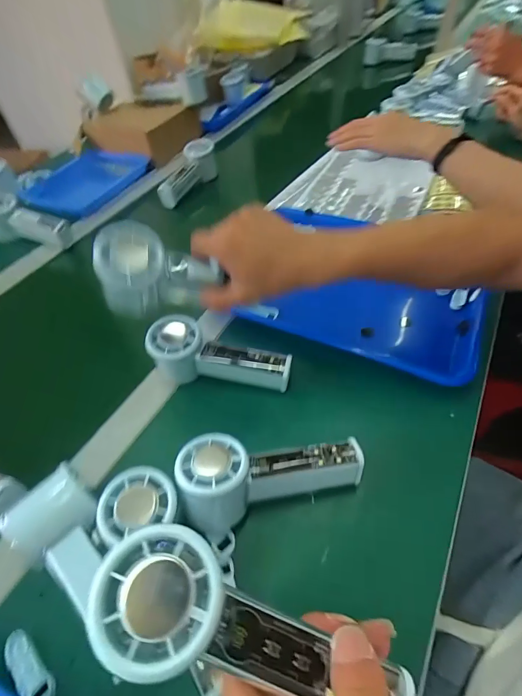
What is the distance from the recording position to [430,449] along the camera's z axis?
0.370 meters

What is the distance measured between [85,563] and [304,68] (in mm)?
1377

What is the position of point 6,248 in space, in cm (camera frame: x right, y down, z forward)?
(-42.1, -16.5, 59.4)

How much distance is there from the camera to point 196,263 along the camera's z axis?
1.068 feet

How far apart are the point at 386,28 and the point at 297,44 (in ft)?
3.364

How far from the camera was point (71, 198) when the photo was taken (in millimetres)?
714

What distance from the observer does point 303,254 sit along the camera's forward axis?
304 mm

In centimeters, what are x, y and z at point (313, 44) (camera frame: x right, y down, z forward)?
(16.3, -94.5, 111.7)

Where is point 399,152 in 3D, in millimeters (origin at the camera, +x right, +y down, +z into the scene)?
(190, -268, 492)

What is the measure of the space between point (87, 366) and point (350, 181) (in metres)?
0.568

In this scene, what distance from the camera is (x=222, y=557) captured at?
290 mm

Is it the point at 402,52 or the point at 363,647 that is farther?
the point at 402,52

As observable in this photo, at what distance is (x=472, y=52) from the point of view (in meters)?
0.868

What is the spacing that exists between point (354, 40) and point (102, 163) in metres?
1.213

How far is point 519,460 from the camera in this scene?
93.4 centimetres

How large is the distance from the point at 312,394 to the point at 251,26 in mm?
1044

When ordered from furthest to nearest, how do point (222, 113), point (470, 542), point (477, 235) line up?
point (222, 113)
point (470, 542)
point (477, 235)

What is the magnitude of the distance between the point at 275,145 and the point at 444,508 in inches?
53.11

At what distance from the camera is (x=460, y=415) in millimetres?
364

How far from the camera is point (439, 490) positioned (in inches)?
14.10

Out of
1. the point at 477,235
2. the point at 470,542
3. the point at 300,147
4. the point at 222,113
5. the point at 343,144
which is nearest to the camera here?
the point at 477,235

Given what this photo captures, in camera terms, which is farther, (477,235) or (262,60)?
(262,60)

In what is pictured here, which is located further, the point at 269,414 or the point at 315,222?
the point at 315,222
